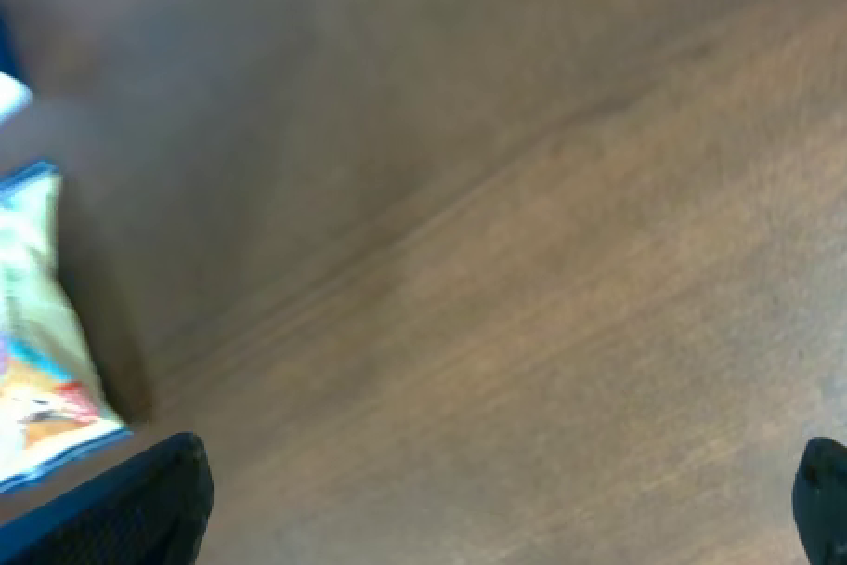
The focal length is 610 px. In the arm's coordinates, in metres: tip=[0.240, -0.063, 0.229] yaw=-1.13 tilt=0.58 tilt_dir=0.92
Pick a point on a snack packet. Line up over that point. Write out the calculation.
Snack packet: pixel (32, 417)
Where the gripper would land: (634, 348)
Gap right in the image: about -0.385 m
Gap up in the image: about -0.053 m
Image right, in the arm's axes = (cos(yaw), sin(yaw)) = (cos(-1.13), sin(-1.13)) = (0.427, -0.904)
Image up, in the arm's axes = (-sin(yaw), cos(yaw)) = (0.904, 0.427)
Move = gap right * image right + gap up * image up = -0.385 * (0.427, -0.904) + (-0.053) * (0.904, 0.427) = (-0.212, 0.325) m
New position = tip + move = (0.240, -0.063) + (-0.212, 0.325) = (0.028, 0.262) m
Distance to move = sqrt((-0.212)^2 + 0.325^2) = 0.388 m
Already lined up (within 0.02 m)? 0.388 >= 0.02, so no
